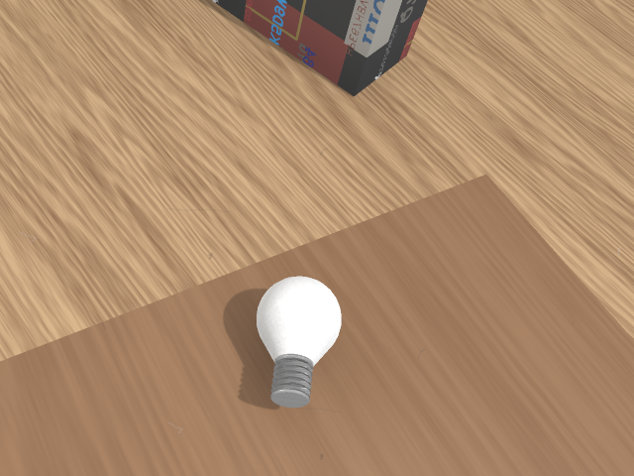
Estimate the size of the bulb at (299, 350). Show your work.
Real span: about 4.6 cm
Edge pixels: (299, 277), (299, 407)
Apparent span = 407 - 277 = 130 px
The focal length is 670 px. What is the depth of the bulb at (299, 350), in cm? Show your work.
Depth = focal length * real span / apparent span = 670 * 4.6 / 130 = 23.7 cm
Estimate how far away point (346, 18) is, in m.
0.33
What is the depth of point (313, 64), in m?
0.36
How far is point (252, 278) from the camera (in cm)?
27.4
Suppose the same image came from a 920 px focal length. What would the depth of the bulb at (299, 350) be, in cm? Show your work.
Depth = focal length * real span / apparent span = 920 * 4.6 / 130 = 32.6 cm
